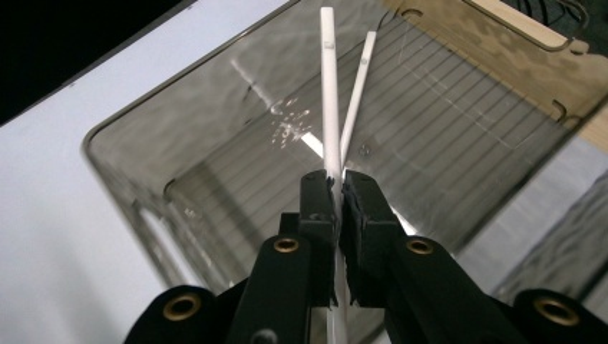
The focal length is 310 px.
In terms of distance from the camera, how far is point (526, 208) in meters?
0.195

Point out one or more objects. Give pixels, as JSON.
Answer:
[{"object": "thin white chopstick", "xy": [329, 86]}]

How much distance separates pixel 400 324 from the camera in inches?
2.53

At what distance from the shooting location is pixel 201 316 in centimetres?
5.4

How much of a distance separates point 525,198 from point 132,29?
1.156 ft

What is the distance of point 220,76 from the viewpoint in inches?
7.26

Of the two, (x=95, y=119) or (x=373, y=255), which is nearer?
(x=373, y=255)

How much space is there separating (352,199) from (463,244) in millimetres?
137

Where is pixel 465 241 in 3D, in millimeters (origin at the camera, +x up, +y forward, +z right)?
(-43, 192, 100)

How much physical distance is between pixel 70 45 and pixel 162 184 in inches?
7.00

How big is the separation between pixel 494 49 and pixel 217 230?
239mm

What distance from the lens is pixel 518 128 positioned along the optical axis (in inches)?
8.47

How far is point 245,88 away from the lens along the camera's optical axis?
0.680 feet

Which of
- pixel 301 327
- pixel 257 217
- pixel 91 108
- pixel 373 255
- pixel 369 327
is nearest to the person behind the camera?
pixel 301 327

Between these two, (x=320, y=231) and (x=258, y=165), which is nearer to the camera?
(x=320, y=231)

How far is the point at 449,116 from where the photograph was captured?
0.223 meters

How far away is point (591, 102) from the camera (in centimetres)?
20.0

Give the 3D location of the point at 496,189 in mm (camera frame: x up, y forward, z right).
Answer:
(-12, 201, 125)
